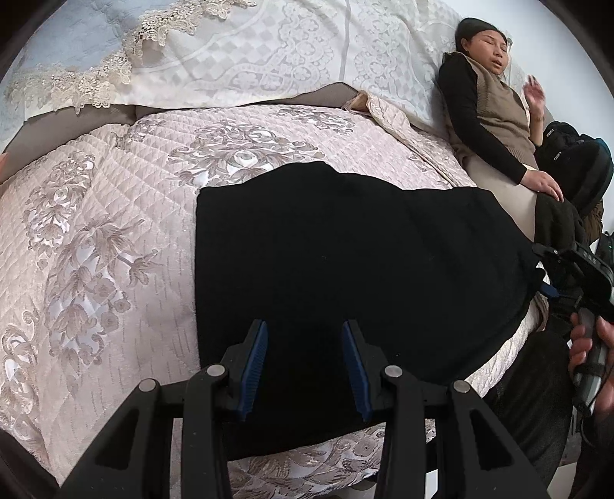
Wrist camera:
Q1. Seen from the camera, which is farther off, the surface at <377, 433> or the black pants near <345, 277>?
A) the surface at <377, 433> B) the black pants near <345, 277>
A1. B)

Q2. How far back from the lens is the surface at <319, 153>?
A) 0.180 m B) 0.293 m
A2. B)

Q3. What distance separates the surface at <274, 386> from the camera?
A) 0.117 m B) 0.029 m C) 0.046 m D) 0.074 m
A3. A)

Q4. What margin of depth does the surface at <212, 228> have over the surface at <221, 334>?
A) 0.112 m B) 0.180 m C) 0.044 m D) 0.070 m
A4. C)

